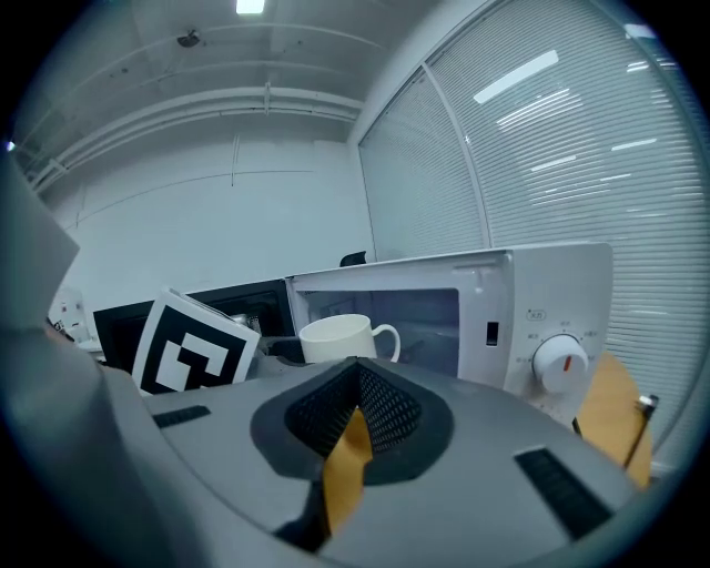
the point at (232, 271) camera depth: 1.45 m.
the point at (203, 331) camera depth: 0.07 m.
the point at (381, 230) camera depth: 1.62 m.
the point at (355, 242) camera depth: 1.94 m.
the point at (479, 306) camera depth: 0.14 m.
